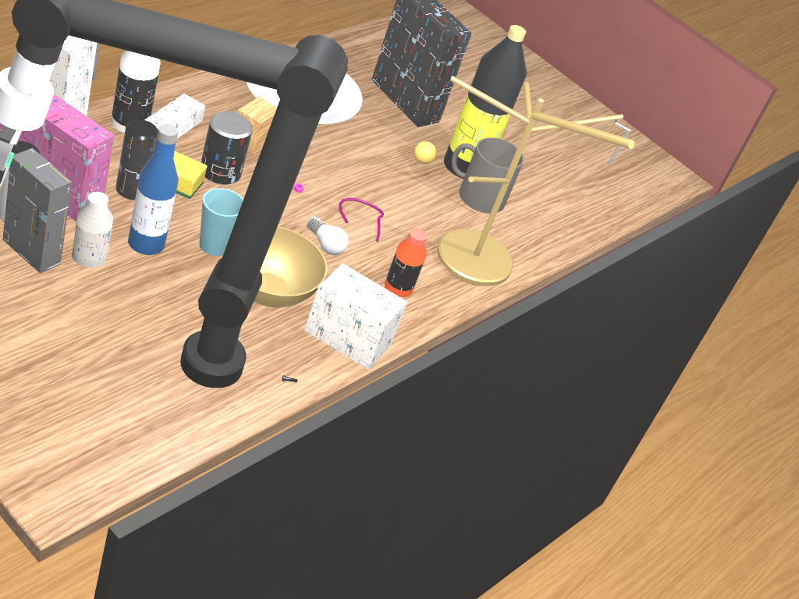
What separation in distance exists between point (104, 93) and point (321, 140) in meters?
1.69

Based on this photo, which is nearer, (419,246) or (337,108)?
(419,246)

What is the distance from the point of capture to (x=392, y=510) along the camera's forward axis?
2.13 m

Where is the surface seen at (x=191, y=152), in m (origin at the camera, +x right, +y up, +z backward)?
(-0.369, 0.261, -2.344)

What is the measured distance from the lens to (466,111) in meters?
2.44

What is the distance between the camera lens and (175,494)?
61.26 inches

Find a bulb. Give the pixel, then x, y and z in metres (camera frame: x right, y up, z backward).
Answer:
(328, 236), at (-0.118, 0.105, -2.214)

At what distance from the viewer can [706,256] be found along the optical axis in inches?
98.27

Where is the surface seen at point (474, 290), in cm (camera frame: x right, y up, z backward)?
(12.9, 1.6, -228.1)

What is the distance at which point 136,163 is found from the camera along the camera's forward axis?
2.15 metres

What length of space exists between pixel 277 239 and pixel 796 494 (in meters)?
1.94

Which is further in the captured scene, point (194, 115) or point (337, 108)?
point (337, 108)

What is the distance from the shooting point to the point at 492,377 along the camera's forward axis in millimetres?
2057

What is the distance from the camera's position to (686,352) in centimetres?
288.6

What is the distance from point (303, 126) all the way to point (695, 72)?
126.8cm

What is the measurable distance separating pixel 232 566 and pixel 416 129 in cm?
109.2

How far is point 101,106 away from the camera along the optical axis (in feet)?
7.77

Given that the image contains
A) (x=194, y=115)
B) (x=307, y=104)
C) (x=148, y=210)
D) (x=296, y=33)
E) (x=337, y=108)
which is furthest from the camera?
(x=296, y=33)
